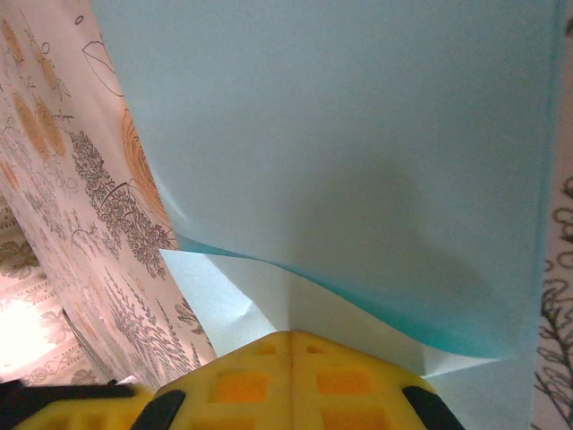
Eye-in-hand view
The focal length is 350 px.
Distance from the spot at (210, 305) to the spot at (41, 218)? [mm] Just the number.

290

The spot at (332, 366) from the spot at (89, 297), distance? [mm] Just the number.

322

Estimate depth: the spot at (89, 297). [mm] Just the number.

322

How far away from the viewer does the spot at (41, 218) sit? [mm] Just the number.

321

In this picture, how far from the camera is the spot at (369, 314)? [mm] Just the number.

69

At what distance from the camera does the spot at (332, 366) appear? [mm] Just the number.

71

How far does the spot at (282, 91) sit from the spot at (369, 314)? [mm] Just the number.

45

